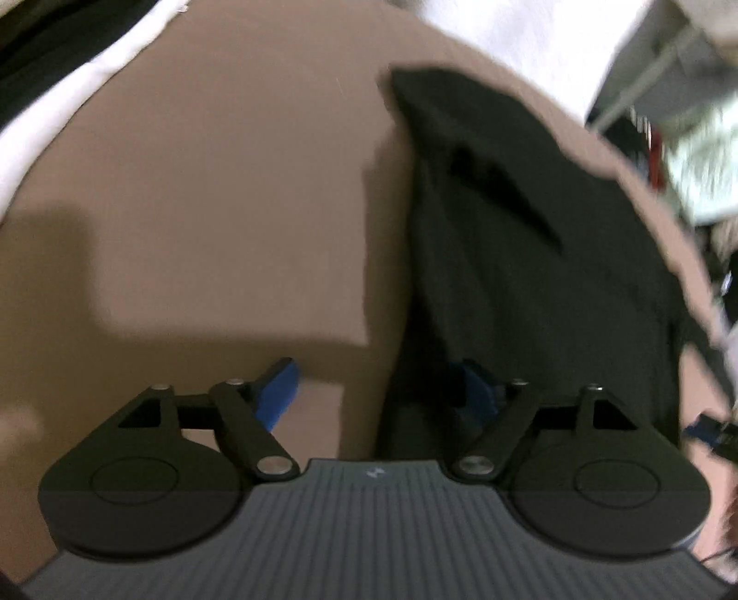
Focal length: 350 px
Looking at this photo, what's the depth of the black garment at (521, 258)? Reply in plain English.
21.2 cm from the camera.

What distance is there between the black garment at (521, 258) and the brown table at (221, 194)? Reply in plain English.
About 18.6 cm, straight-line.

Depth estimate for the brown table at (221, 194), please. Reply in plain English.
Maybe 15.7 cm.

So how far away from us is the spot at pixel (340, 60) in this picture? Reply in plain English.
Approximately 24.1 cm.

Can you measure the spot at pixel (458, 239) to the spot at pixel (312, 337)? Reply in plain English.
It's about 10.6 cm.

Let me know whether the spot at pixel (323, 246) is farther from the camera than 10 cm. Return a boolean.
true

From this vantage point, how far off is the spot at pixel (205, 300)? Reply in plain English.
It's roughly 13.6 cm from the lens.

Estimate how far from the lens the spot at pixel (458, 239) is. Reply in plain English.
20.0 cm from the camera.

